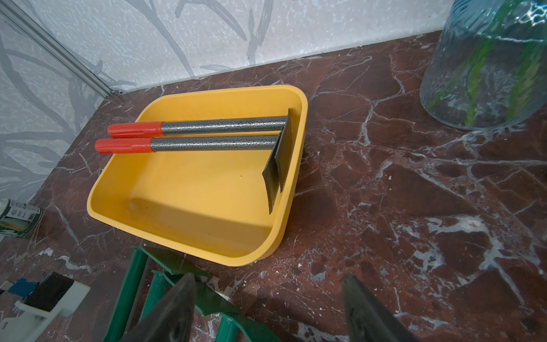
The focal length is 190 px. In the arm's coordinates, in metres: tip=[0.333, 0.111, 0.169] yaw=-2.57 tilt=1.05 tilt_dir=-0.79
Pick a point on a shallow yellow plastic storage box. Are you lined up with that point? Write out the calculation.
Shallow yellow plastic storage box: pixel (189, 201)
Where the gripper would land if lowered straight down: (313, 292)
Error right in the picture ≈ -0.204 m
Error up in the picture ≈ 0.131 m
Picture right, in the arm's axes = (cos(yaw), sin(yaw)) = (cos(-2.57), sin(-2.57)) = (-0.841, -0.541)
Picture up, in the arm's axes = (-sin(yaw), cos(yaw)) = (0.541, -0.841)
Move = error right × picture right + error up × picture up = -0.204 × (-0.841, -0.541) + 0.131 × (0.541, -0.841) = (0.242, 0.000) m
New position = tip + move = (0.333, 0.111) + (0.242, 0.000) = (0.575, 0.111) m
Length of the move = √(0.242² + 0.000²) = 0.242 m
Lined up (within 0.02 m)? 0.242 ≥ 0.02, so no
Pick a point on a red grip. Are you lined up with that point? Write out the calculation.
Red grip: pixel (135, 130)
Where the gripper would land if lowered straight down: (313, 292)
Error right in the picture ≈ -0.277 m
Error up in the picture ≈ 0.233 m
Picture right, in the arm's axes = (cos(yaw), sin(yaw)) = (cos(-2.57), sin(-2.57)) = (-0.841, -0.541)
Picture up, in the arm's axes = (-sin(yaw), cos(yaw)) = (0.541, -0.841)
Move = error right × picture right + error up × picture up = -0.277 × (-0.841, -0.541) + 0.233 × (0.541, -0.841) = (0.359, -0.046) m
New position = tip + move = (0.333, 0.111) + (0.359, -0.046) = (0.692, 0.065) m
Length of the move = √(0.359² + (-0.046)²) = 0.362 m
Lined up (within 0.02 m)? 0.362 ≥ 0.02, so no
